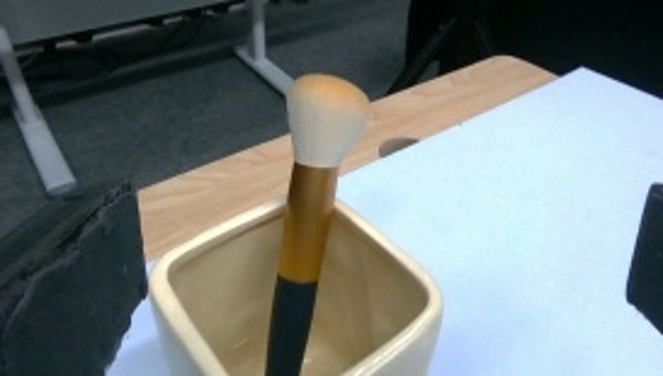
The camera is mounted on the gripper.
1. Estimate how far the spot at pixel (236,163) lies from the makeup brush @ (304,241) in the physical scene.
10.3 inches
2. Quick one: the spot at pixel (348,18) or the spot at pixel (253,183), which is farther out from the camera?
The spot at pixel (348,18)
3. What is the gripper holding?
Nothing visible
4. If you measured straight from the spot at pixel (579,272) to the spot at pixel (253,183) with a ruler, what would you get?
9.7 inches
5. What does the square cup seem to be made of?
Glazed ceramic
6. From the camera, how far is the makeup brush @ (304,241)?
8.0 inches
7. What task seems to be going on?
Placing a brush in a cup, or taking it out
